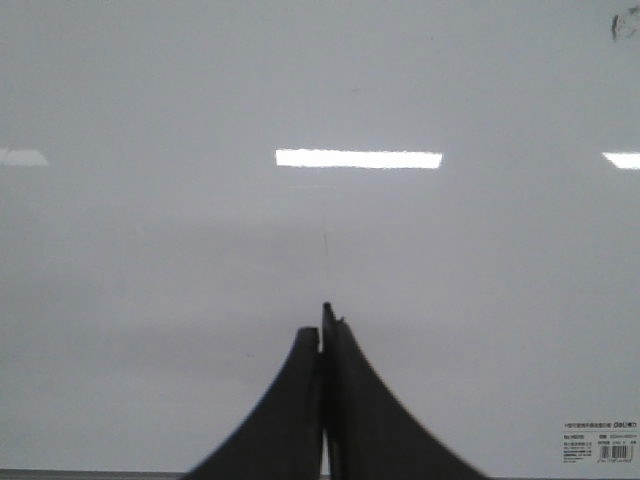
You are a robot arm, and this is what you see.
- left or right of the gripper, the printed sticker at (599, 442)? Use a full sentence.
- Aligning the TCP with the printed sticker at (599, 442) requires a shift to the right.
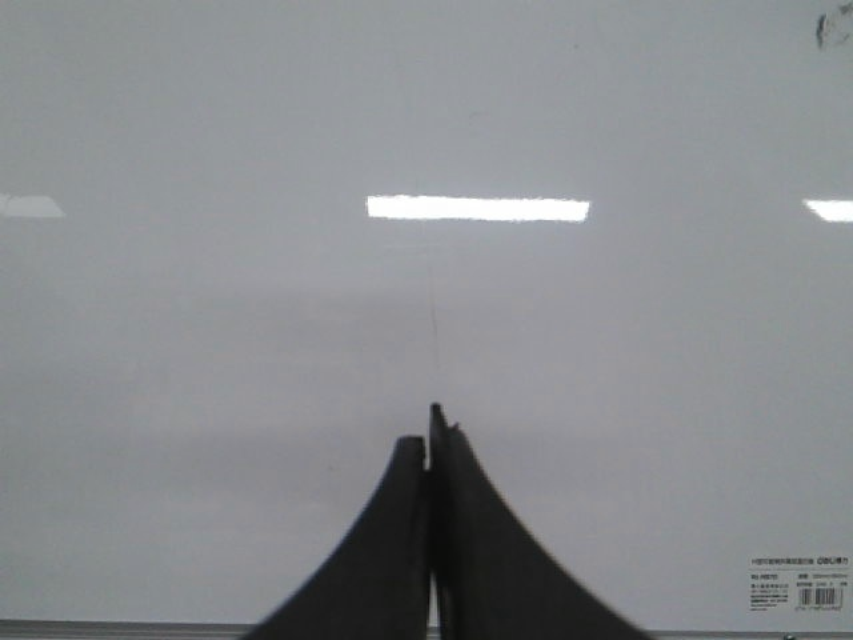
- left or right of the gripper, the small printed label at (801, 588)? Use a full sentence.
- Aligning the TCP with the small printed label at (801, 588) requires a shift to the right.
